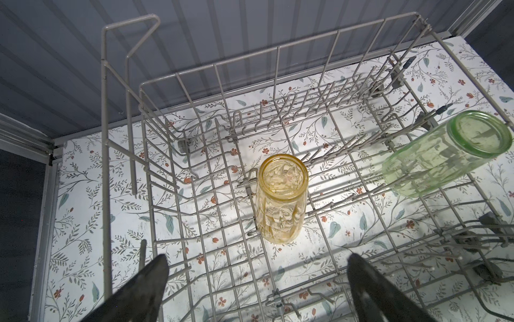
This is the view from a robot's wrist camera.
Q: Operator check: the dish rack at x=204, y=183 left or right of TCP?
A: Left.
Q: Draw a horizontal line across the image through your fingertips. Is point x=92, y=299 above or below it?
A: Below.
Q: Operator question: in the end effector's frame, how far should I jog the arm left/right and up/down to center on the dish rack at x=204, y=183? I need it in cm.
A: Left by 11.4 cm, down by 13.1 cm.
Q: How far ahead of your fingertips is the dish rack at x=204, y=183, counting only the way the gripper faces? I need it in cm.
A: About 26.6 cm.
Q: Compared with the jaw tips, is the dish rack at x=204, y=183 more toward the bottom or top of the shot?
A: Top.
